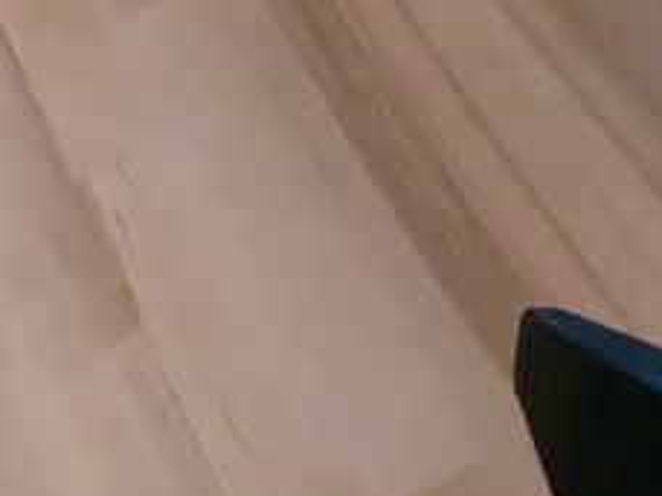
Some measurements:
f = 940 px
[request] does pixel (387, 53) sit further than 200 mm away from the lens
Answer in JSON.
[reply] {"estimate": true}
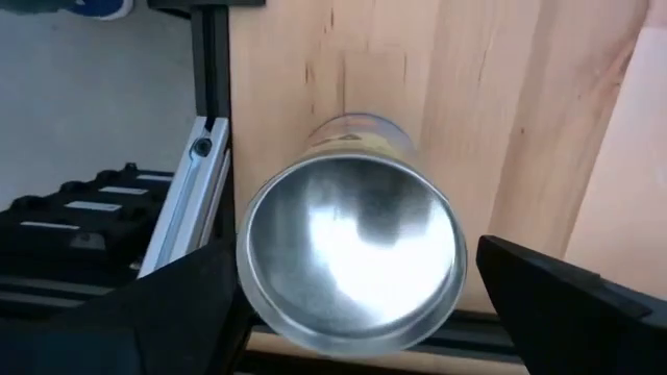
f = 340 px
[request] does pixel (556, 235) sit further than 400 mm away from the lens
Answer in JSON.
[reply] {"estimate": false}
